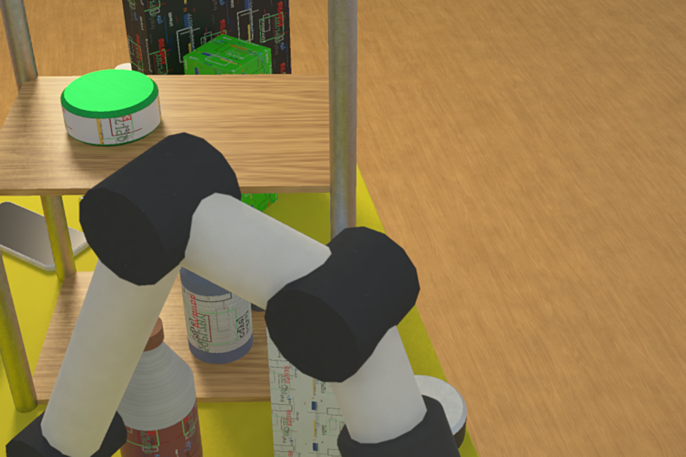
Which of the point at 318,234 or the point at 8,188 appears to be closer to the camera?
the point at 8,188

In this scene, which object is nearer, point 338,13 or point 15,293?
point 338,13

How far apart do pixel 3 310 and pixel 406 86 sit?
6.951ft

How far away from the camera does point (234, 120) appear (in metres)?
0.931

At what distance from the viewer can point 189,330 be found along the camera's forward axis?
39.96 inches

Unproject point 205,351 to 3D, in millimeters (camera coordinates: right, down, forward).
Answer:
(-135, 121, 1015)

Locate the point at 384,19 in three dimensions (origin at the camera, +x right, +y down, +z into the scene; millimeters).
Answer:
(130, -662, 3276)

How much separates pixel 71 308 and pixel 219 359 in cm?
18.6

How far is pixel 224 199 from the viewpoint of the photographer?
51.6 cm

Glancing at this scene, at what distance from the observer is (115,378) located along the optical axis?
616 mm

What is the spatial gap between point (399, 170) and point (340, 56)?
1807 millimetres

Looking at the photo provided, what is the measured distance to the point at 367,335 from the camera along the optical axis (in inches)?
19.62

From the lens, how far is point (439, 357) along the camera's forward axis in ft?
6.633

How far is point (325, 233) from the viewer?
1210mm

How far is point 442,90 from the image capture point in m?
2.899

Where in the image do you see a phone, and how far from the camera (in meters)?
(31,236), 1.192 meters

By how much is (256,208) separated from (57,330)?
0.285 metres

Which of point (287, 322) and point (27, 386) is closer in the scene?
point (287, 322)
